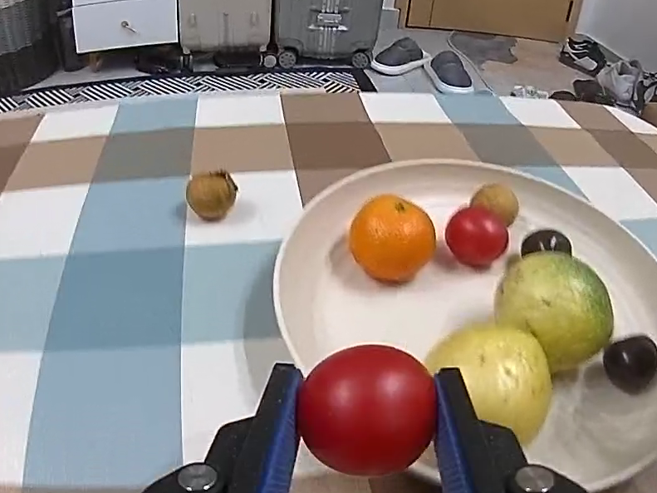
After trading the spots of the small brown fruit at pixel (212, 194) and the red tomato at pixel (369, 401), which way would the small brown fruit at pixel (212, 194) have moved in the picture, right or left?
A. left
B. right
Answer:
B
Trimming the picture strip by strip from its bottom, does the red tomato at pixel (369, 401) survive longer than the orange at pixel (391, 235)?
A. no
B. yes
Answer:
A
If you pan a magnifier upward starting at the photo's bottom edge, which of the red tomato at pixel (369, 401) or the orange at pixel (391, 235) does it pass over first?
A. the orange
B. the red tomato
Answer:
B
After a left-right flip of the image, is the small brown fruit at pixel (212, 194) to the right or left of the red tomato at pixel (369, 401)?
A. right
B. left
Answer:
A
Which way should the wrist camera pan, left or right, to bring the plate at pixel (599, 434) to the middle of the image?
A. right
B. left
Answer:
A
If you cut the picture in two and binned the half without the part of the plate at pixel (599, 434), which half, left or right, did you bin?
A. left
B. right
Answer:
A
